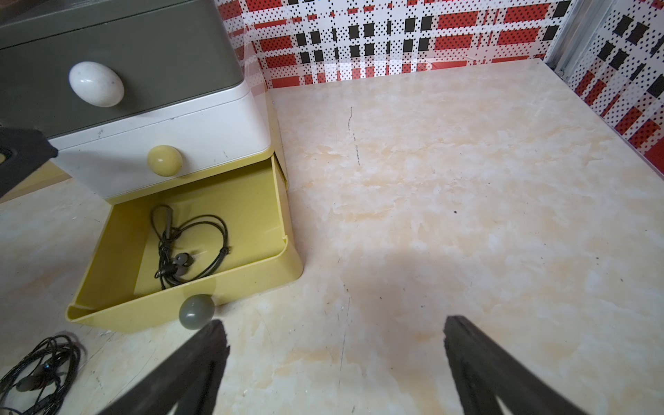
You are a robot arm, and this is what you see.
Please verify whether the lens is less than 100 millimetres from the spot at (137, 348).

No

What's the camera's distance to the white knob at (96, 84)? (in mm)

Around 168 millimetres.

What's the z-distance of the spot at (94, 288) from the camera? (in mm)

About 226 millimetres.

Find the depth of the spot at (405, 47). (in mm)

About 481 millimetres from the camera.

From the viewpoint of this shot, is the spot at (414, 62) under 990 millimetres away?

Yes

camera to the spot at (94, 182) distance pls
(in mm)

The spot at (94, 182) sits about 242 millimetres away.

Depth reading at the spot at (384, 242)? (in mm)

Around 267 millimetres.

